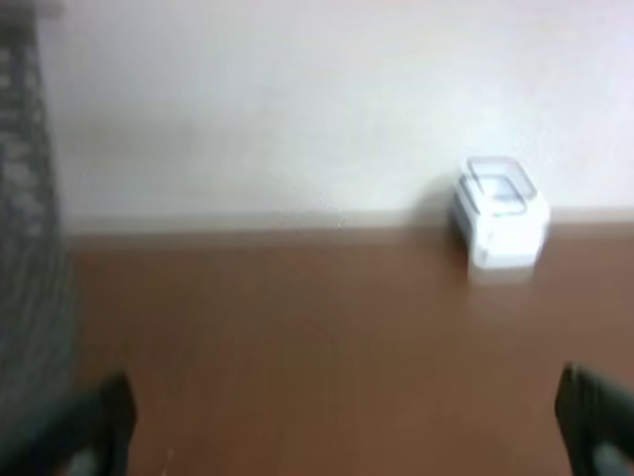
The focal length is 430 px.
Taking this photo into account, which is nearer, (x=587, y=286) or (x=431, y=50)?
(x=587, y=286)

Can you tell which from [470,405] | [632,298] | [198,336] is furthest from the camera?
[632,298]

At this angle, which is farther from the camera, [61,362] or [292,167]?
[292,167]

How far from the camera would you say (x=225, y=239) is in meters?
0.600

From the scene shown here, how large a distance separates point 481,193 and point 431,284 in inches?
5.66

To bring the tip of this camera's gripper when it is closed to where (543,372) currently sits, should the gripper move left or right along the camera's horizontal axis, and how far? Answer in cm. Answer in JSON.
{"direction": "right", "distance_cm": 18.9}

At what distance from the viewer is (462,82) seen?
1.819ft

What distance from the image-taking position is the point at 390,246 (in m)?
0.576

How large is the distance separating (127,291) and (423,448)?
35.2cm

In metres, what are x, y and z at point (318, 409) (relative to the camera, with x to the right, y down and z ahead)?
(0.002, 0.131, 0.328)

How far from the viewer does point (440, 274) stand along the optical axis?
508 millimetres

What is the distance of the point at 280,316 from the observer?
1.436ft

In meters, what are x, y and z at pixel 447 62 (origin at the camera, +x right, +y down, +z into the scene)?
(0.169, -0.227, 0.544)

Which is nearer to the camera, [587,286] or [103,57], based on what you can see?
[587,286]

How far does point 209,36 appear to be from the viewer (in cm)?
53.5

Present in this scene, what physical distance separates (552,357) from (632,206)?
16.43 inches

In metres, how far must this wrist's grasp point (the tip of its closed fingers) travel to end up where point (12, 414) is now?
0.275

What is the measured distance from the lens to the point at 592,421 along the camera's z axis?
0.077m

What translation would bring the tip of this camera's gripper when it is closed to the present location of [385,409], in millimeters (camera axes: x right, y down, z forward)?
(46, 98, 231)

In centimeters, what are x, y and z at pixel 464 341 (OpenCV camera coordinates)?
(13.9, 9.8, 39.5)

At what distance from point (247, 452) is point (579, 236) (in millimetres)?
546

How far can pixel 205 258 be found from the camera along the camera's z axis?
0.553 m

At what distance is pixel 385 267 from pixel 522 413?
0.241 meters

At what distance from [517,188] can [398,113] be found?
0.187m

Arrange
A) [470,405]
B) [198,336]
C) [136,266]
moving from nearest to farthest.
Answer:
1. [470,405]
2. [198,336]
3. [136,266]

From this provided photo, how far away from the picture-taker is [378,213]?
63.7cm

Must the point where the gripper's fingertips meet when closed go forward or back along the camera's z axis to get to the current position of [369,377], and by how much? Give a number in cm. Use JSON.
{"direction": "forward", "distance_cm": 26.2}
